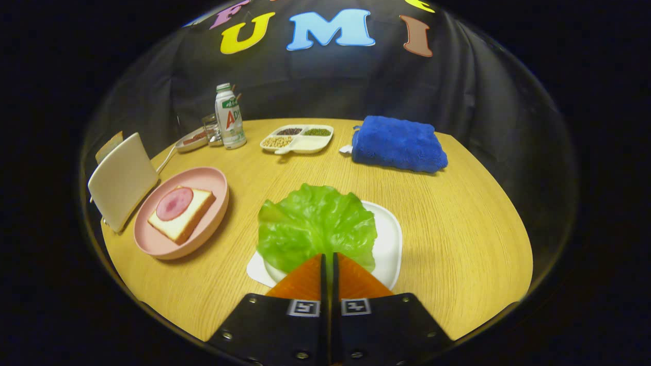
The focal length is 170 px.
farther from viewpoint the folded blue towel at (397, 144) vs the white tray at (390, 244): the folded blue towel
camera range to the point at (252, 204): 0.231 m
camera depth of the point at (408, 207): 0.214 m
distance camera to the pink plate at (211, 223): 0.163 m
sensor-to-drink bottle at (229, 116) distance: 0.344 m
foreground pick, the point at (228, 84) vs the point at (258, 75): the point at (228, 84)
